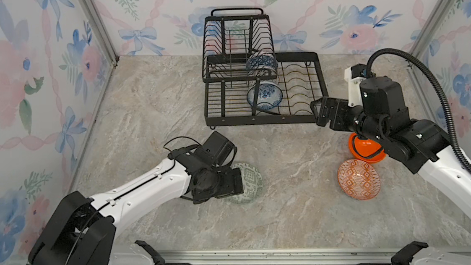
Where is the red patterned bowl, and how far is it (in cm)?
(358, 178), 90.4 cm
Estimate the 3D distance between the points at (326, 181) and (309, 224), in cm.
13.6
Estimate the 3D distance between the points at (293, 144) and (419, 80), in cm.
60.2
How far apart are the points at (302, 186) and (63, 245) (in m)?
0.627
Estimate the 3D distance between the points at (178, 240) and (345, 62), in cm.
85.3
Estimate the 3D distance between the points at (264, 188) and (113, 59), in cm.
77.9
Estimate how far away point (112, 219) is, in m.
0.446
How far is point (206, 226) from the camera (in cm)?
83.7
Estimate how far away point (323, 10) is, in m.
1.095
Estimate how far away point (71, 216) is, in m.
0.435
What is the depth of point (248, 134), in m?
1.015
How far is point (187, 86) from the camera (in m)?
1.142
